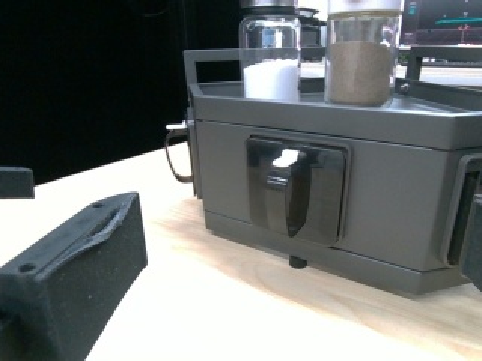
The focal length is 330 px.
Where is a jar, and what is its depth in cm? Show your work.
Pixel: (270, 24)
Opposite edges: (240, 50), (298, 50)
Span in pixels = 298 − 240 = 58 px
Actual span ≈ 5.8 cm
Depth = focal length × actual span / span in pixels = 330 × 5.8 / 58 = 33.0 cm
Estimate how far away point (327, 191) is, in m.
0.247
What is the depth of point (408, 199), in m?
0.226
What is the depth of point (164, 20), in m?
1.566
